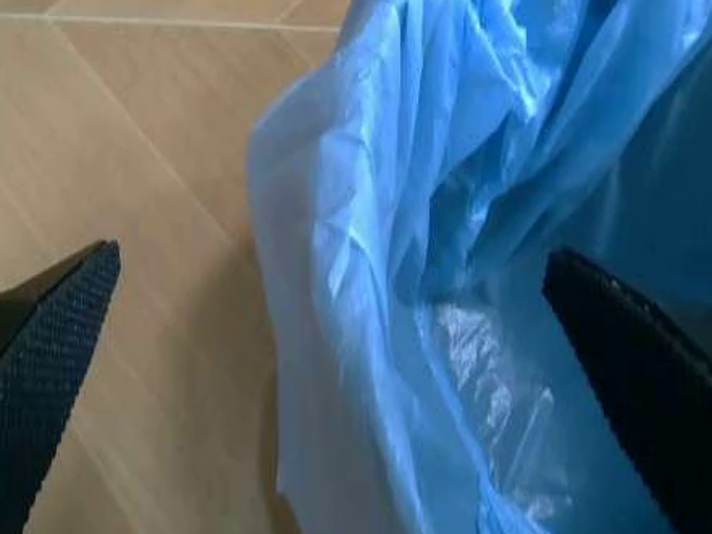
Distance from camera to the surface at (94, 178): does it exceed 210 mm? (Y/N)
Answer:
Y
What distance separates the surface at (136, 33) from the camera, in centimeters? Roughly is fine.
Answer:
I'd estimate 41 cm.
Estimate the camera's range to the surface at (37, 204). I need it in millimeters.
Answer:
The surface at (37, 204) sits about 348 mm away.
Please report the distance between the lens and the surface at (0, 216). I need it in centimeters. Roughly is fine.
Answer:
I'd estimate 34 cm.
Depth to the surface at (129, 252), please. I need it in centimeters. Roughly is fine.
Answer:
Roughly 35 cm from the viewpoint.
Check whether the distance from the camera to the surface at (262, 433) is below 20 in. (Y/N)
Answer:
Y
